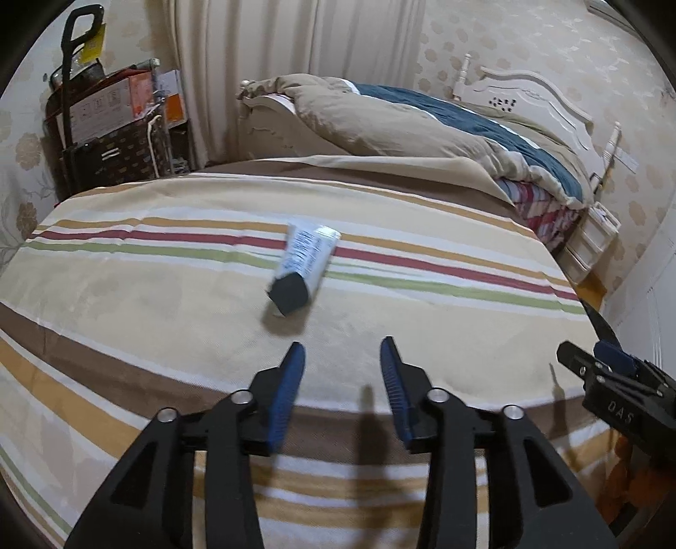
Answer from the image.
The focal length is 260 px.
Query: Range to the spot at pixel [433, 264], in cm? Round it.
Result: Depth: 20 centimetres.
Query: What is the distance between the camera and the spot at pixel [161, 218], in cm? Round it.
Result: I'd say 21 centimetres.
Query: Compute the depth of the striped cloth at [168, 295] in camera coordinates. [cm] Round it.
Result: Its depth is about 15 centimetres.
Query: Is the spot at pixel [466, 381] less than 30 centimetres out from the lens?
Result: yes
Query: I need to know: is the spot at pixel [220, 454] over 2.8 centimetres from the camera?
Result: yes
